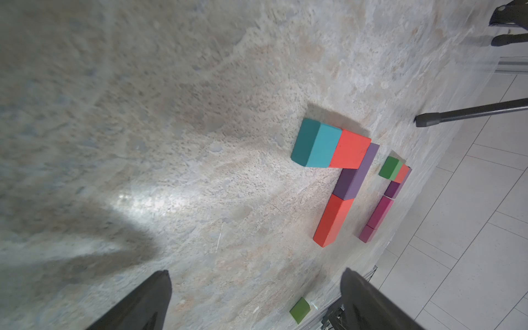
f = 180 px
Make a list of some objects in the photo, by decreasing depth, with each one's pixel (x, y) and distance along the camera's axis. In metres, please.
- red block: [366, 235]; 0.355 m
- magenta block: [384, 205]; 0.341 m
- purple block: [394, 188]; 0.332 m
- red block: [403, 172]; 0.305 m
- green block: [302, 308]; 0.283 m
- green block: [390, 170]; 0.267 m
- red block: [336, 210]; 0.200 m
- purple block: [348, 185]; 0.190 m
- red block: [351, 148]; 0.155 m
- teal block: [316, 142]; 0.123 m

